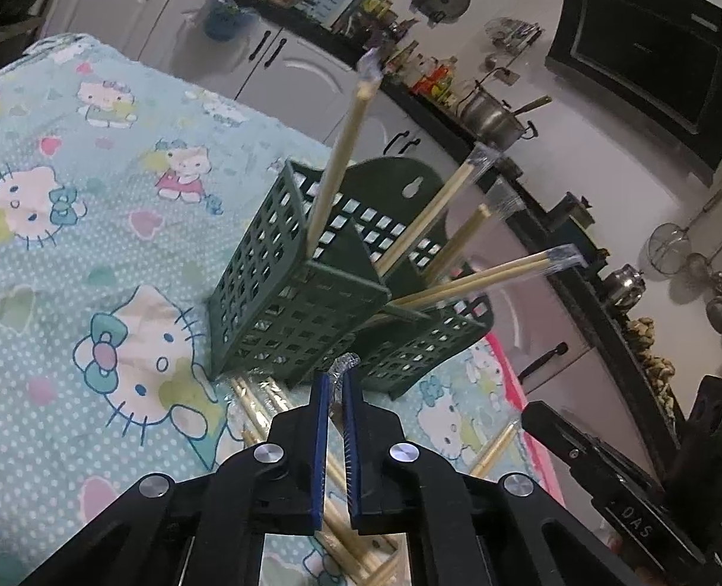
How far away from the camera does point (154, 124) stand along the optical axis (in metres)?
0.340

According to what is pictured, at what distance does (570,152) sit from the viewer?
116.2 centimetres

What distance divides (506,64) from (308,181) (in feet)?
5.853

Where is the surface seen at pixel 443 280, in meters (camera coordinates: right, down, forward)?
(0.054, -0.008, 0.238)

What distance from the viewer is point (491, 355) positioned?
1.638 ft

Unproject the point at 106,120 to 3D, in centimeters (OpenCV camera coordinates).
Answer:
(-26.5, -18.7, 28.7)

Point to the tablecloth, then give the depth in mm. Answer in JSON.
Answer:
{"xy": [34, 251], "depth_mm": 162}

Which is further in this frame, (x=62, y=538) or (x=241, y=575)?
(x=62, y=538)

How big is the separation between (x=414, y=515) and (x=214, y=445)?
0.151m

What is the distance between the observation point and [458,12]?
146.7cm

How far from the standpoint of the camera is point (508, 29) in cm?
142.5

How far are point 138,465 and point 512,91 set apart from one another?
5.978 feet

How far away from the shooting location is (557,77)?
4.051ft

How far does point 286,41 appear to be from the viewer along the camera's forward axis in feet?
3.389

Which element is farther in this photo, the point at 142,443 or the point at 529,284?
the point at 529,284

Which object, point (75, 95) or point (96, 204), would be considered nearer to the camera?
point (96, 204)

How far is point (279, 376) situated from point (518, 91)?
1.700 m

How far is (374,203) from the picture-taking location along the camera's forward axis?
24.0 cm

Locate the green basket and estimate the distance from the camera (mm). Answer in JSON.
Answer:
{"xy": [307, 299], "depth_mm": 184}
